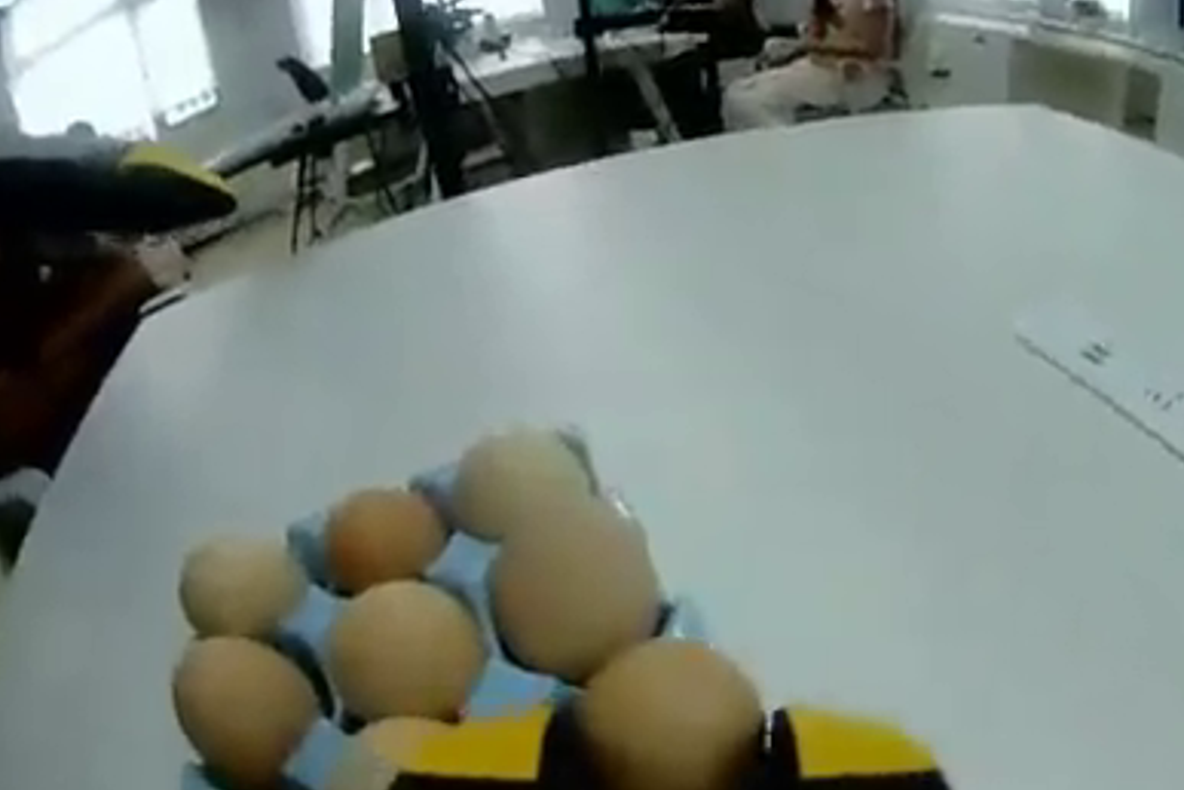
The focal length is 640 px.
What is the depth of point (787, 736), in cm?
9.7
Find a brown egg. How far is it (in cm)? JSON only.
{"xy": [576, 589], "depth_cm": 13.8}
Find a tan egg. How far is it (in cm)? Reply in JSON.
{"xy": [405, 650], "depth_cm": 12.1}
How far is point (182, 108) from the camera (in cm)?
299.8
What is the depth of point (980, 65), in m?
2.375
